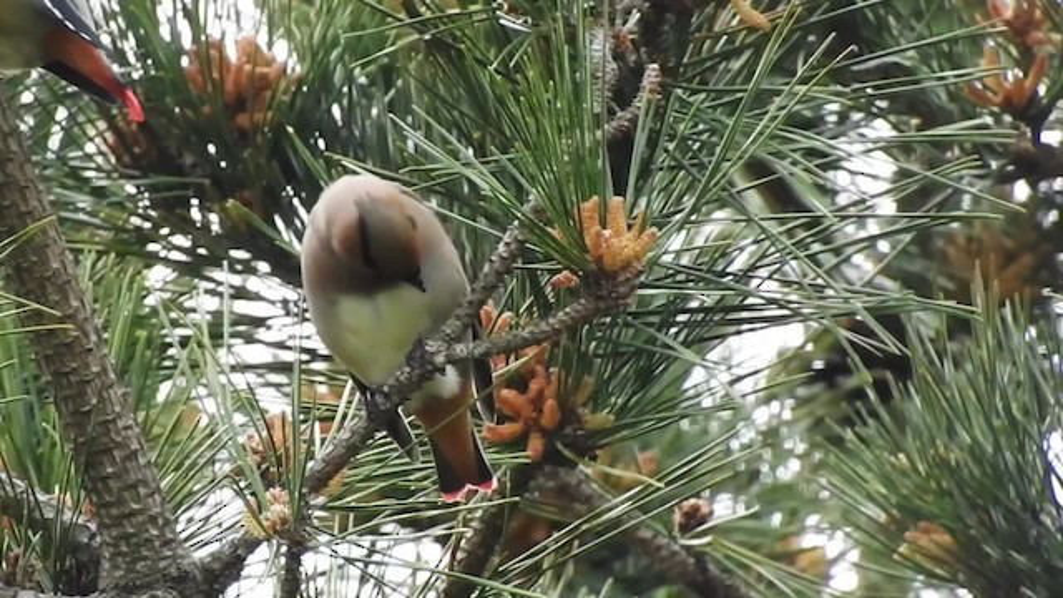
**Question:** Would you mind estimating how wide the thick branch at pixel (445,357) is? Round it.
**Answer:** 1 centimetre

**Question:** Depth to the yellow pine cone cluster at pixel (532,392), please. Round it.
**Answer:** 120 centimetres

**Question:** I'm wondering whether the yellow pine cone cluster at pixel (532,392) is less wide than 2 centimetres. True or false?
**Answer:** false

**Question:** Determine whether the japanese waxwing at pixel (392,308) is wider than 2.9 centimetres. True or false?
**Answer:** true

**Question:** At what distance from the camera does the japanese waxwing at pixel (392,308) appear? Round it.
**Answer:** 123 centimetres

